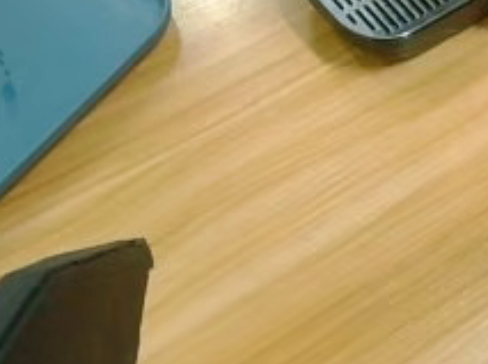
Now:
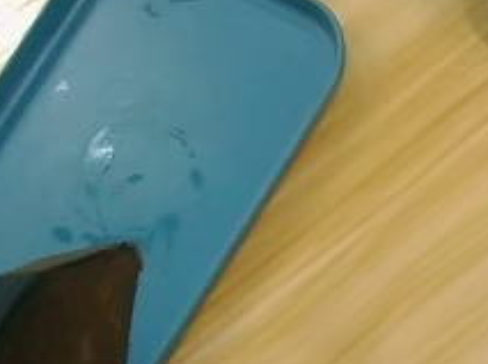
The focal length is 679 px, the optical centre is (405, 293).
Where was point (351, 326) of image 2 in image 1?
[151, 229]
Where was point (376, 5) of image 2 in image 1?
out of view
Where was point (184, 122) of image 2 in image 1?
[3, 47]
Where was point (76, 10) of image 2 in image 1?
out of view
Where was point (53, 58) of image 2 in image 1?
out of view
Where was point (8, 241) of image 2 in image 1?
out of view
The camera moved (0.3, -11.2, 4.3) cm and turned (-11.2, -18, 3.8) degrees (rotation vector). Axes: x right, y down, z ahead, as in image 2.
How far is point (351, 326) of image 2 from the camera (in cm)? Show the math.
Same point in image 1: (151, 229)
Lens distortion: small
With the camera's turn undone = (151, 229) rotated by (11.2, 18, -3.8) degrees = (363, 108)
Parallax in y = 108 - 326 = -218 px
Pixels from centre = 108 - 293 = -185 px
Depth = (focal length * move down - pixels from centre * move ahead) / parallax = (679 * (-11.2) - (-185) * 4.3) / (-218) = (-7604.8 - (-795.5)) / (-218) = -6809.3 / (-218) = 31.2 cm
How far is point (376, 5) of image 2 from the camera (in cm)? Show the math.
Same point in image 1: out of view, so can't triangulate
Depth: about 33.7 cm
